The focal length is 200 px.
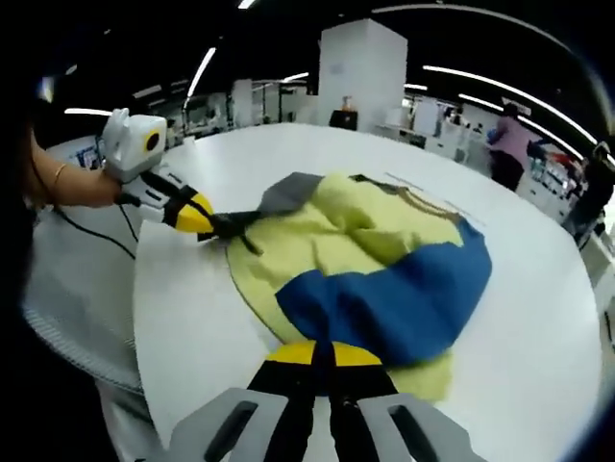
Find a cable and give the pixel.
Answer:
(96, 234)

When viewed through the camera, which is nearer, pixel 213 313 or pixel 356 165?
pixel 213 313

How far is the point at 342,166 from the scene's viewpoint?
0.50 meters

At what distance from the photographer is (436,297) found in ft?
0.51

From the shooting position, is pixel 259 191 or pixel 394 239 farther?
pixel 259 191

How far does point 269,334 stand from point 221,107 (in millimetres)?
5931

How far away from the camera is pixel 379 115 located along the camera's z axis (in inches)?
97.19

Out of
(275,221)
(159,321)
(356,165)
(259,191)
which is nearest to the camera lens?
(159,321)

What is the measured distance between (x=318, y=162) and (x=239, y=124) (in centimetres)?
541.7

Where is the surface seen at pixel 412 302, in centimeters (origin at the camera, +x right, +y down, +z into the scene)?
(8.1, 4.7, 15.7)

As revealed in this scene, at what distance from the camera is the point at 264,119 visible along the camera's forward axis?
4751mm

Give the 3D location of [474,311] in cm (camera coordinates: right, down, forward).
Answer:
(16.5, 6.8, 16.2)

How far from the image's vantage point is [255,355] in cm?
13.8

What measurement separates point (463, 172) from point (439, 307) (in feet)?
2.49

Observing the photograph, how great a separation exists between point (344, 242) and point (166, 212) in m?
0.21

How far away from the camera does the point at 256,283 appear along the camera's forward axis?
0.19m

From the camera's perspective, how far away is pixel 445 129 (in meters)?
1.71

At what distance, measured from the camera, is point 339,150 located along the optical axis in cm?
65.8
